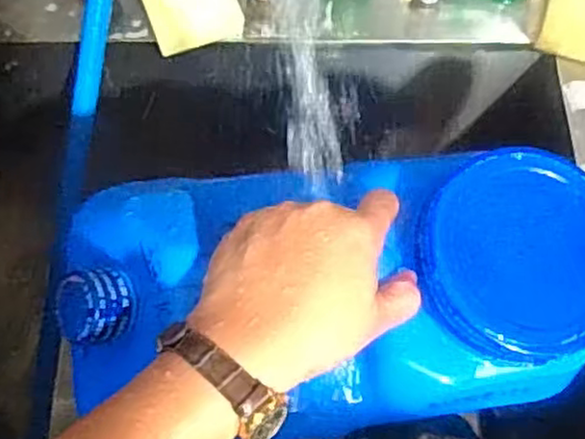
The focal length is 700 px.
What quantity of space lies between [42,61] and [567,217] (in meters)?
0.505

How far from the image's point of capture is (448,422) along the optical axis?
821 mm

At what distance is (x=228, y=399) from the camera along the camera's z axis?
0.976 ft

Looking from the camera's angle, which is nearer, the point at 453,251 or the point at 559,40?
the point at 453,251

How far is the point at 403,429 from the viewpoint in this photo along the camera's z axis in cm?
81.6

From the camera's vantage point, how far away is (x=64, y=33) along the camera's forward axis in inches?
26.60

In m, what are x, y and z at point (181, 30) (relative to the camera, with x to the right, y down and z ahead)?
(-0.094, -0.161, 0.591)

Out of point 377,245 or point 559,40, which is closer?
point 377,245

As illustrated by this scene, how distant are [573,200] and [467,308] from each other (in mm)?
92

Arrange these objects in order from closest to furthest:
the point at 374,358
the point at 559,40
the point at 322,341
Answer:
1. the point at 322,341
2. the point at 374,358
3. the point at 559,40

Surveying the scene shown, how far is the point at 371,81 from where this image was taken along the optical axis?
63.6cm

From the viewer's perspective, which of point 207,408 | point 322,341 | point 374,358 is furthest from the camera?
point 374,358

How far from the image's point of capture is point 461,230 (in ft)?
1.272

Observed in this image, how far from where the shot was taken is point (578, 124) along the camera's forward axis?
23.08 inches

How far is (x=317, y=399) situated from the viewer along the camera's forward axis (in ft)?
1.395

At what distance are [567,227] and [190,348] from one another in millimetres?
226

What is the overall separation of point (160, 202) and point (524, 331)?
8.45 inches

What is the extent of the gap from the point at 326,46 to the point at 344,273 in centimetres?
33.3

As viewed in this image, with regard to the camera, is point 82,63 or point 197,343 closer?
point 197,343

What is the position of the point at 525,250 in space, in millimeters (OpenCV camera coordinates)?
(131, 17, 393)

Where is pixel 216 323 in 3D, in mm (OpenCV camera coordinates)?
(-34, 47, 319)

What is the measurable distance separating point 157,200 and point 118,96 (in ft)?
1.039

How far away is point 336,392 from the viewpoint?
42.5cm
